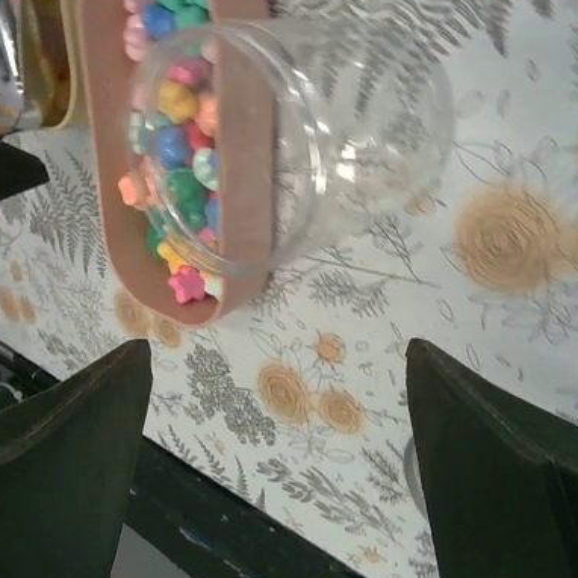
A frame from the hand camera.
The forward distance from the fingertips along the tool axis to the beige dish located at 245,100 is 15.5cm.
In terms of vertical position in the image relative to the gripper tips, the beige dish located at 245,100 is further up.
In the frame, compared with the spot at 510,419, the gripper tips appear higher.
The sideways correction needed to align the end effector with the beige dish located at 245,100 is 1.6cm left.
